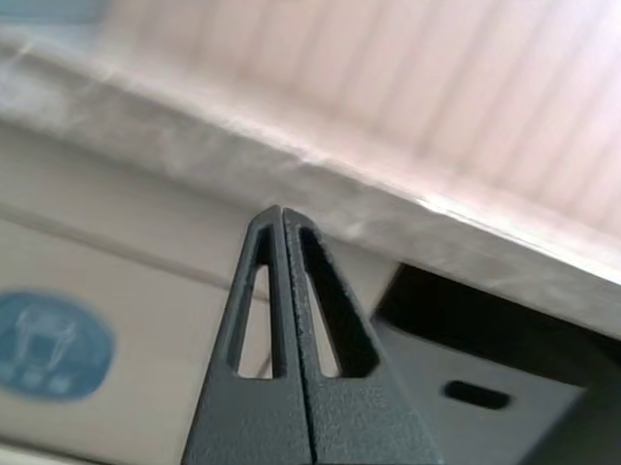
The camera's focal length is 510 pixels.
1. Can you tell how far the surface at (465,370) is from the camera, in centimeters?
Roughly 48.4 cm.
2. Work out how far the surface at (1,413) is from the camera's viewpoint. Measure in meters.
Roughly 0.349 m.
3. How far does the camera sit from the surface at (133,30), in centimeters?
Roughly 69.6 cm.
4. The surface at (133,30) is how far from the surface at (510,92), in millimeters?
Roughly 583 mm.
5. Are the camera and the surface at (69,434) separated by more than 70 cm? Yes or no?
No.
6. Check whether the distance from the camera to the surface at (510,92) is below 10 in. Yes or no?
No.
